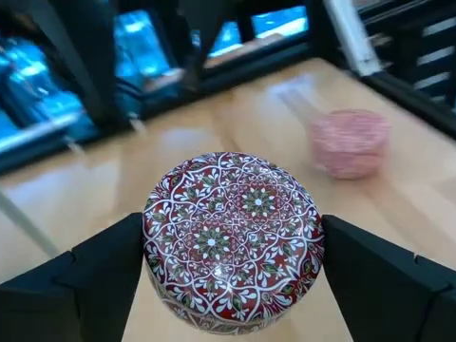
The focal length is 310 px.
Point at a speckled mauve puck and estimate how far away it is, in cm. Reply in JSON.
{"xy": [350, 132], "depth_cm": 26.1}
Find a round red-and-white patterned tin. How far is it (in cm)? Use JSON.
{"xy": [234, 236], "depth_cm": 9.6}
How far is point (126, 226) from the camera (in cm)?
9.2
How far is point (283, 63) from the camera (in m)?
0.492
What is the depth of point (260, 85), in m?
0.475
